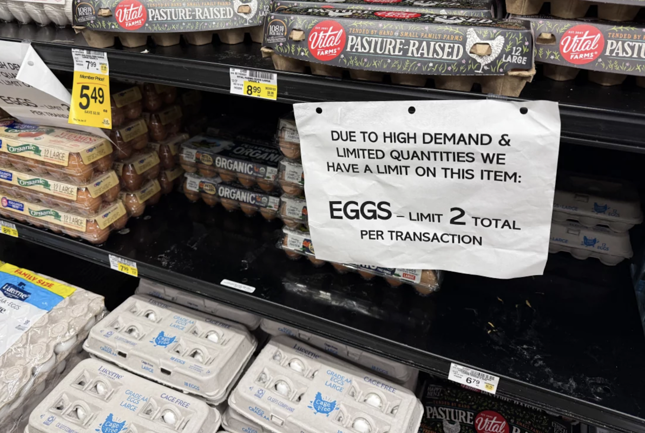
range the paper sign located at column 431, row 183 to the vital farms egg carton located at column 403, row 48	160 mm
depth order the paper sign located at column 431, row 183 vs the egg carton located at column 173, row 346 - farther	the egg carton
the vital farms egg carton located at column 403, row 48 z distance from camera	607 mm
lens-to-yellow price tag located at column 91, row 90 distance	802 mm
farther from viewpoint pixel column 557, row 356 vs pixel column 238, row 339	pixel column 238, row 339
camera-to-pixel column 255, row 300 distance	826 mm
depth of pixel column 157, row 186	1045 mm
